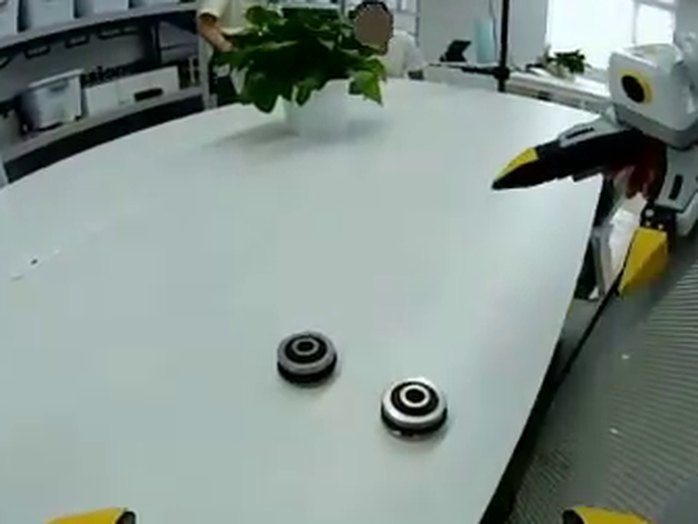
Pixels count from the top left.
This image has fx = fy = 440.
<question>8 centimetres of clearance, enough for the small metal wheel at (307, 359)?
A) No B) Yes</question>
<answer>B)</answer>
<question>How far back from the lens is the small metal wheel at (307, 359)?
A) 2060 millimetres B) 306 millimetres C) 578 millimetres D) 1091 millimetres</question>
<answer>B)</answer>
